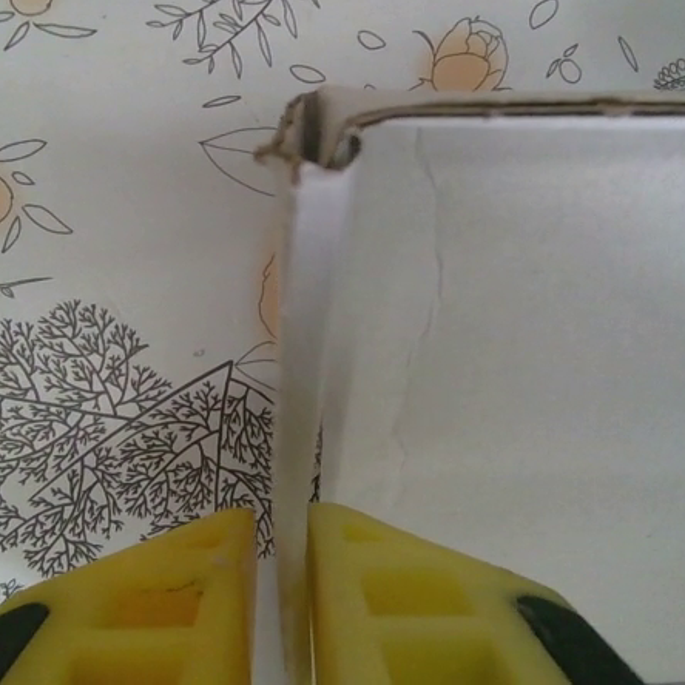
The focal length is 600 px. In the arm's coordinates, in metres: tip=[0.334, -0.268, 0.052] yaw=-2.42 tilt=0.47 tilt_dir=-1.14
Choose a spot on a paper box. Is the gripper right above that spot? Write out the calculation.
Paper box: at (540, 367)
Going straight down, the gripper lands at: (258, 477)
Error right in the picture ≈ 0.055 m
Error up in the picture ≈ 0.023 m
Picture right, in the arm's axes = (cos(yaw), sin(yaw)) = (cos(-2.42), sin(-2.42)) = (-0.751, -0.661)
Picture up, in the arm's axes = (-sin(yaw), cos(yaw)) = (0.661, -0.751)
Move = error right × picture right + error up × picture up = 0.055 × (-0.751, -0.661) + 0.023 × (0.661, -0.751) = (-0.026, -0.054) m
New position = tip + move = (0.334, -0.268) + (-0.026, -0.054) = (0.308, -0.322) m
Distance to move = √((-0.026)² + (-0.054)²) = 0.060 m
Lined up (within 0.02 m)? 0.060 ≥ 0.02, so no
